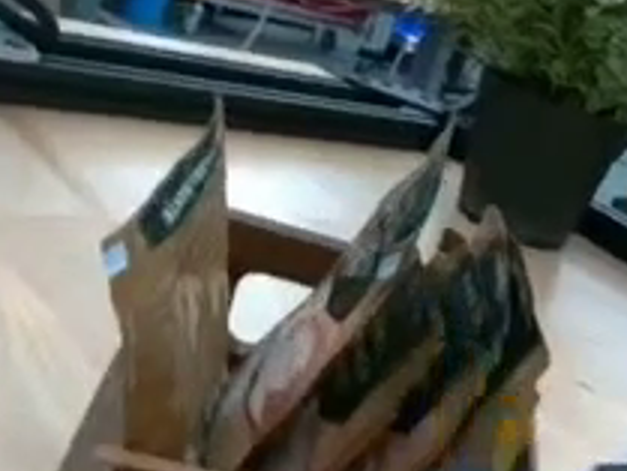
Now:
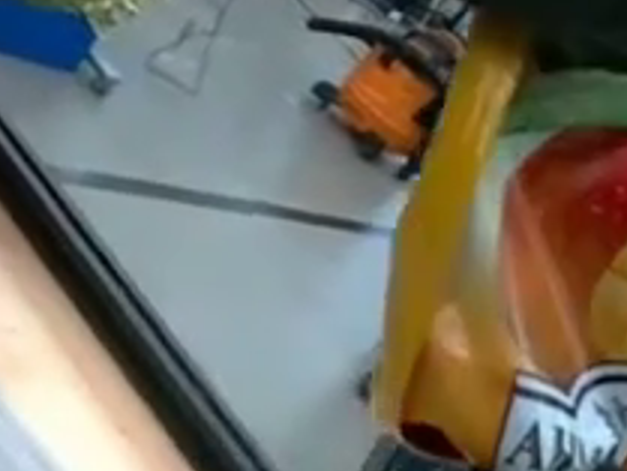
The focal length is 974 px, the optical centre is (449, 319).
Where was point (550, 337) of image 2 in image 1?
out of view
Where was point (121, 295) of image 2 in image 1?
out of view
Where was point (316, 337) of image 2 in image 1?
out of view
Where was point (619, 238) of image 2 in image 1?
out of view
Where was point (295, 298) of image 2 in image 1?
out of view
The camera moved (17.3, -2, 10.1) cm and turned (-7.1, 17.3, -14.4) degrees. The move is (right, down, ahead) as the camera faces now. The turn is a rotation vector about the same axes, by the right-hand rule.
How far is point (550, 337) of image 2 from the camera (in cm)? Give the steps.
Same point in image 1: out of view, so can't triangulate
Depth ≈ 9.8 cm
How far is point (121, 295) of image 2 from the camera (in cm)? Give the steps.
Same point in image 1: out of view, so can't triangulate
Depth ≈ 42.0 cm
